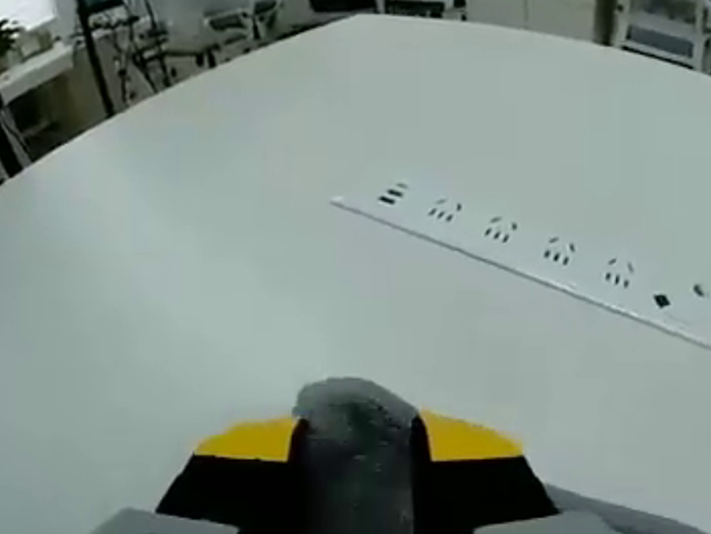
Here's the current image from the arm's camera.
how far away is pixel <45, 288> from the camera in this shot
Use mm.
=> 274mm
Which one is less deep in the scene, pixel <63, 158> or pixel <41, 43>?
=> pixel <63, 158>
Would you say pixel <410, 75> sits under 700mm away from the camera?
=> yes
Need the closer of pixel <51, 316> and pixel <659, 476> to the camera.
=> pixel <659, 476>
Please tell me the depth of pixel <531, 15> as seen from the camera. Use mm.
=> 1947mm
